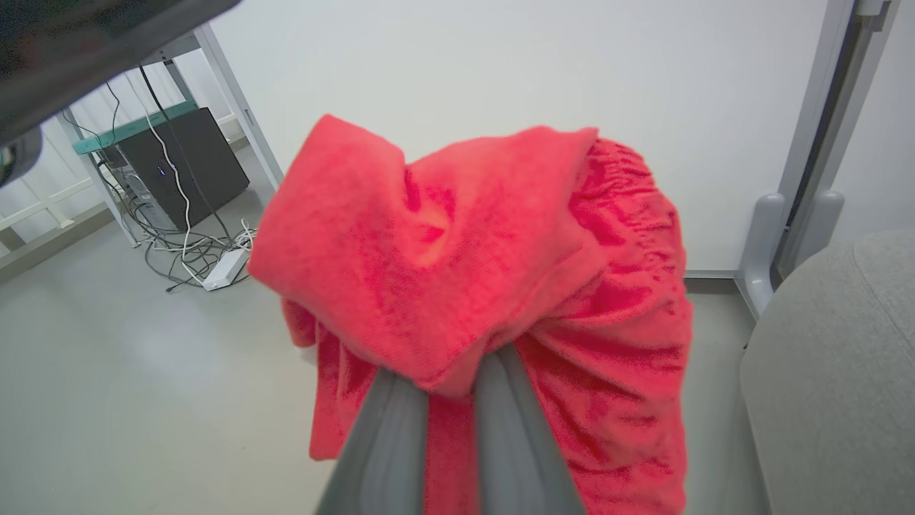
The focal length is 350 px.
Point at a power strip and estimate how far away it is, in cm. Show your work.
Pixel: (233, 260)
Opposite edges: (211, 290), (242, 248)
Apparent size = √((242 − 211)² + (290 − 248)²) = 52 px
Physical size ≈ 18.6 cm
Distance = focal length × physical size / apparent size = 350 × 18.6 / 52 = 125.2 cm
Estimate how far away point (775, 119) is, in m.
0.48
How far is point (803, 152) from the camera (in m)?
0.50
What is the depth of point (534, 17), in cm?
49.6
